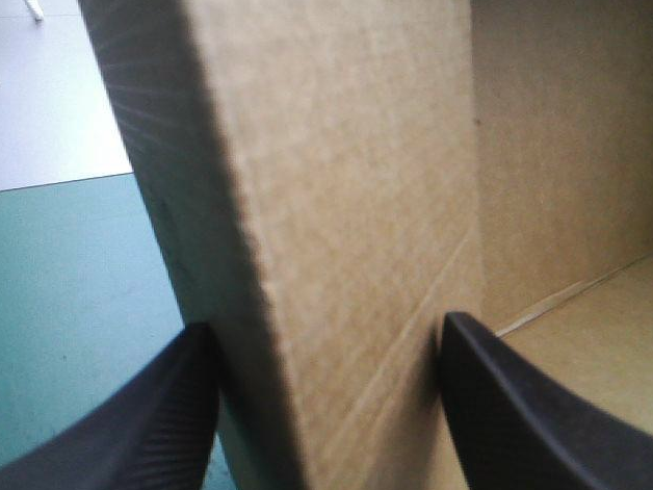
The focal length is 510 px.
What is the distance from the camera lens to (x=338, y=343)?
3.37 inches

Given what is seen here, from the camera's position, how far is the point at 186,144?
7.6cm

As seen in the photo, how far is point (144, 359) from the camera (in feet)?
1.355

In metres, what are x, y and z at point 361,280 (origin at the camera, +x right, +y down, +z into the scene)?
(0.006, 0.006, 0.091)

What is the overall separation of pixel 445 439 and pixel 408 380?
1.46 inches

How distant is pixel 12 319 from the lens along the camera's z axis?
0.408 metres

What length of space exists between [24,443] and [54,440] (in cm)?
34.6

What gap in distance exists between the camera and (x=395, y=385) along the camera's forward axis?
107 mm

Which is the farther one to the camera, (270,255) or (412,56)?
(412,56)

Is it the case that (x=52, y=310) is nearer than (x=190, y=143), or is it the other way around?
(x=190, y=143)

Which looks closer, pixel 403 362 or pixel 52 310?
pixel 403 362

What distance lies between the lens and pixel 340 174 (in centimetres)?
8.3

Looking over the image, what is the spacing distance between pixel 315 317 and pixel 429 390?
5.8cm

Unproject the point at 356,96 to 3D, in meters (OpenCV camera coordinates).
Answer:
(0.005, -0.025, 0.085)

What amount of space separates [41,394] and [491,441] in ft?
1.238

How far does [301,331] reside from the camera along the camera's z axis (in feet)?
0.252

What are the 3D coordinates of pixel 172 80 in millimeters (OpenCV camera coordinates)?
(-22, -23, 71)

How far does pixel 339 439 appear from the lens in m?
0.089

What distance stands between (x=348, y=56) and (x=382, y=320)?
49 mm

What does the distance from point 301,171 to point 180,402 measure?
0.048 meters

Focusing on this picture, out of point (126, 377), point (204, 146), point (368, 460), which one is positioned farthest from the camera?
point (126, 377)

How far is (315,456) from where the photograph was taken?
0.083m

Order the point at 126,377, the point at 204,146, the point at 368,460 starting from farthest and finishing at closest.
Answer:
the point at 126,377 > the point at 368,460 > the point at 204,146
